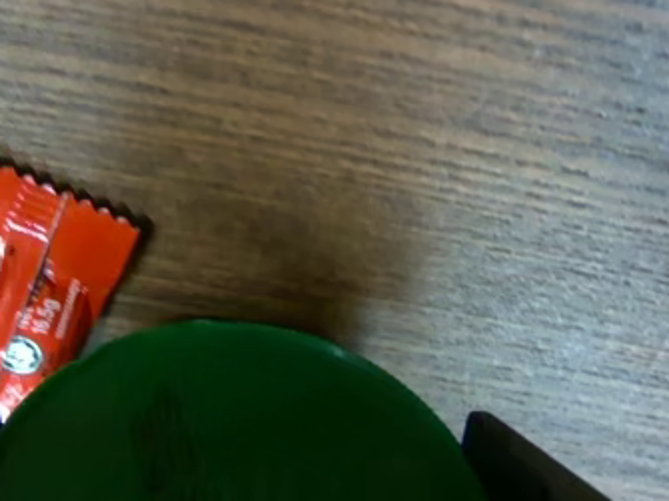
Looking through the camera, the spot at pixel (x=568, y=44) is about 8.8 cm away.
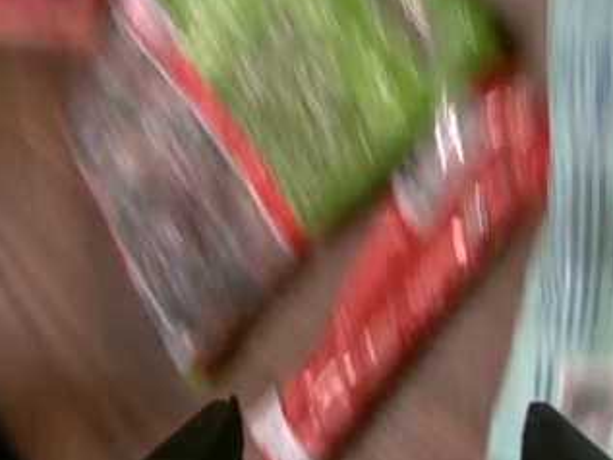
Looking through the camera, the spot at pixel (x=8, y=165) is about 38.9 cm away.
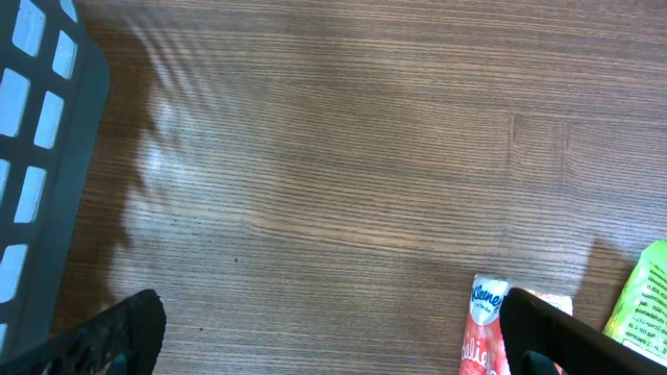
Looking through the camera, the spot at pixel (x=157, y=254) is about 20.7 cm away.
